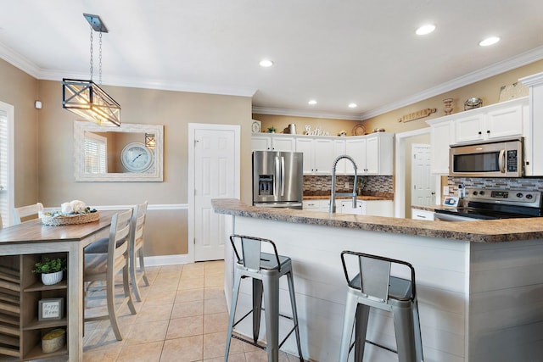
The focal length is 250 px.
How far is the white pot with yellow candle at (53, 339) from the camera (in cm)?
172.9
